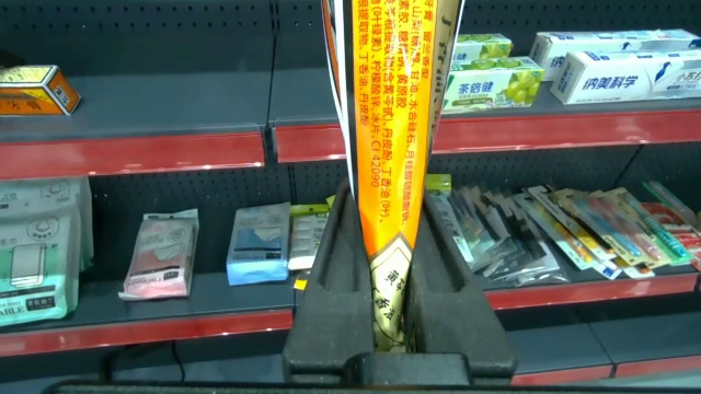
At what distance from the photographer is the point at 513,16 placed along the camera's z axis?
66.1 cm

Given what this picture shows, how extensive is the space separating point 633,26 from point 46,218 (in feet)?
3.945

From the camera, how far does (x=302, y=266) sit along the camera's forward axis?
0.736 metres

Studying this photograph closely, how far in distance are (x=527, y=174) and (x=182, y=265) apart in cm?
84.0

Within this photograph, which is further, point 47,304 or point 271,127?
point 47,304

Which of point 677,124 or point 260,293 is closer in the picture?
point 677,124

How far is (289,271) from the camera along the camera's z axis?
0.757 metres

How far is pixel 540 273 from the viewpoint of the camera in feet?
2.433

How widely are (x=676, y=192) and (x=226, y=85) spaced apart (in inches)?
45.77

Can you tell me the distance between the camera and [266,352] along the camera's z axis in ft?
3.400

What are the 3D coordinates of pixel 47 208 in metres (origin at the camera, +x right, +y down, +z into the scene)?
(-0.586, 0.010, 0.732)

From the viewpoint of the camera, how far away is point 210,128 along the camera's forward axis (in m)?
0.400

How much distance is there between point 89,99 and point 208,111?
161 mm

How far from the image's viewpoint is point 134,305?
0.717 meters

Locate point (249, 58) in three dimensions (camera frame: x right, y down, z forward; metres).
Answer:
(-0.140, -0.218, 0.546)

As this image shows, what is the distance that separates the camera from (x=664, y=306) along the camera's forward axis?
1116 mm

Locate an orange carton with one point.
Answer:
(386, 109)

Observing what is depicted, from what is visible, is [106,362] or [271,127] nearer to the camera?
[271,127]
